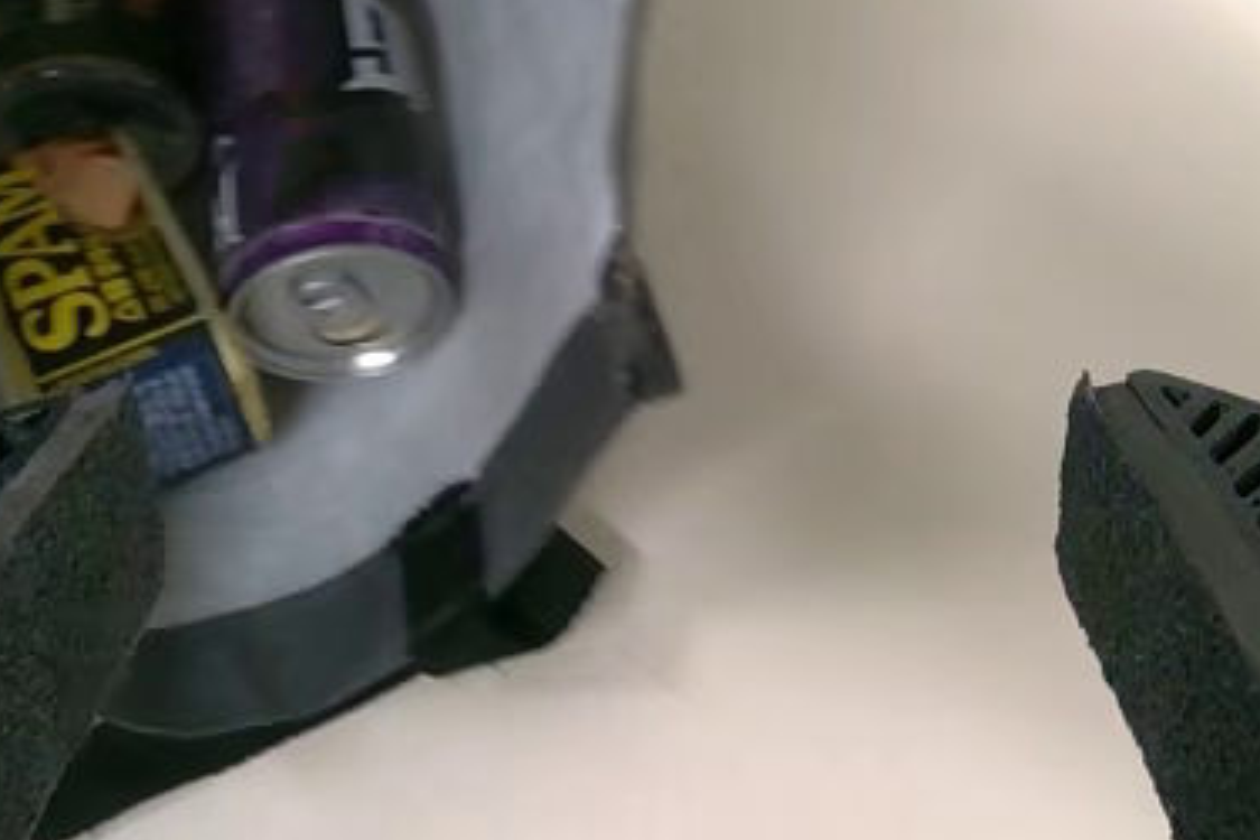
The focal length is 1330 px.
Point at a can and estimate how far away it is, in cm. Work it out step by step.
Location: (341, 283)
Endpoints: (215, 121), (436, 106)
Apparent size = sqrt((436 - 215)^2 + (121 - 106)^2) = 222 px
Real size: about 5.6 cm
Distance from the camera = focal length * real size / apparent size = 1330 * 5.6 / 222 = 33.5 cm
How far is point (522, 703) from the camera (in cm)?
31.4
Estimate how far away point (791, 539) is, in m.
0.332
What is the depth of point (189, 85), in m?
0.355
